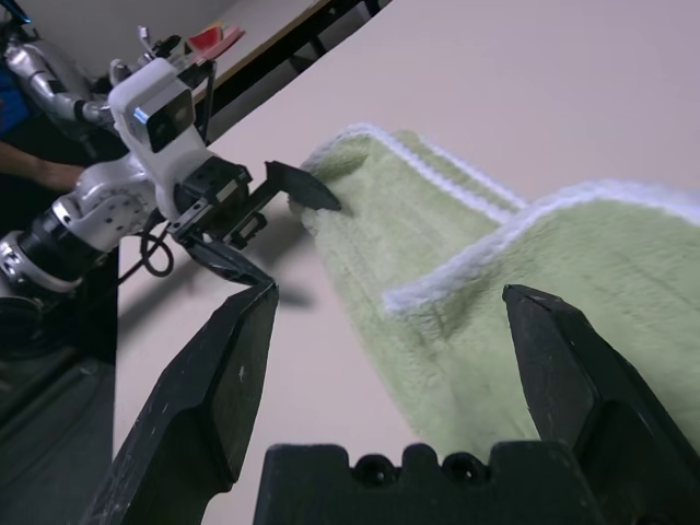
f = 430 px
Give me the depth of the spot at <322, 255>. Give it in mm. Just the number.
324

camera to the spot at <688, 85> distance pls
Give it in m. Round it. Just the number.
0.26

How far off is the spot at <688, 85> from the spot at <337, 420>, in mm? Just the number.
289

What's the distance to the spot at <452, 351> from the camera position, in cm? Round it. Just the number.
21

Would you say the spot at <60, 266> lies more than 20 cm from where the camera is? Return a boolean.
True

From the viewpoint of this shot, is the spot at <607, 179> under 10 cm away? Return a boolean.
False

